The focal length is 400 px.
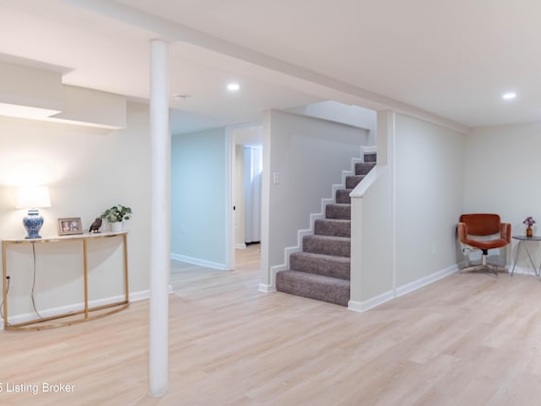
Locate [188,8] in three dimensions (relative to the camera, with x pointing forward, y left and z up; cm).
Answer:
(214, 44, 104)

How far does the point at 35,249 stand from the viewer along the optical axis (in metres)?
3.74

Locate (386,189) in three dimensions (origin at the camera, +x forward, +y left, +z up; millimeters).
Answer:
(4417, -1279, 147)

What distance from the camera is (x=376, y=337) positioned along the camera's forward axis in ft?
11.0

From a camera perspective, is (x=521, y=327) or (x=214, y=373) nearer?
(x=214, y=373)

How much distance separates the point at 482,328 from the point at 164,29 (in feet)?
11.5

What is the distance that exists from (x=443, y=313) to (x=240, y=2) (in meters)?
3.46

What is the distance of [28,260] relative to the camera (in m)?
3.70

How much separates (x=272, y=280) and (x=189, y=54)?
302 cm

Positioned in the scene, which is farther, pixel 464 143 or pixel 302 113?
pixel 464 143

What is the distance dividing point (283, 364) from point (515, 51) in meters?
2.74

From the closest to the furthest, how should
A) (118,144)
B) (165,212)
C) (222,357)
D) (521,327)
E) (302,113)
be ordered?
(165,212)
(222,357)
(521,327)
(118,144)
(302,113)

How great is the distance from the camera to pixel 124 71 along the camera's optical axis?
3254mm

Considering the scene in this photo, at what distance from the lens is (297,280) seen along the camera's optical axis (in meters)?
4.69

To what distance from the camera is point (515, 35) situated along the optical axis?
250 cm

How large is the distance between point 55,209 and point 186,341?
1869 millimetres

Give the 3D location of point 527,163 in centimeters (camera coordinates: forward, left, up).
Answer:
(585, -375, 58)

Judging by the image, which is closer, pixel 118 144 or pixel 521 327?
pixel 521 327

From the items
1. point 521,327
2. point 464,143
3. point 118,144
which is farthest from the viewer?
point 464,143

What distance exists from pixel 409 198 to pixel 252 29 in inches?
124

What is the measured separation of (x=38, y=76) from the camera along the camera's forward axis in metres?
3.20

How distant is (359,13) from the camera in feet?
7.20

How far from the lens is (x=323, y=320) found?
3.78 meters
